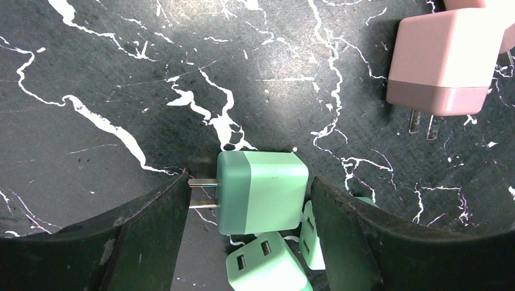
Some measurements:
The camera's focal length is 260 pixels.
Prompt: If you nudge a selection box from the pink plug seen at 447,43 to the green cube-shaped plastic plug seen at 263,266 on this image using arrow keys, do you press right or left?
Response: left

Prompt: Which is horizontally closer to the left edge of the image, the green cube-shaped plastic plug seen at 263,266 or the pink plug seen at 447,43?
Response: the green cube-shaped plastic plug

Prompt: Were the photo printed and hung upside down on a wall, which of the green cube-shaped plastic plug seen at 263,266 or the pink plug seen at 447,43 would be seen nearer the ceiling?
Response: the green cube-shaped plastic plug

